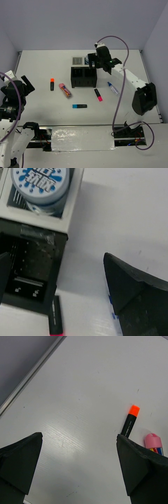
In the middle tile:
Lining my fingers up with the pink-red highlighter near column 56, row 321 takes a sideways move of 7 millimeters left.
The range from the camera to the pink-red highlighter near column 56, row 321 is 315 millimeters.
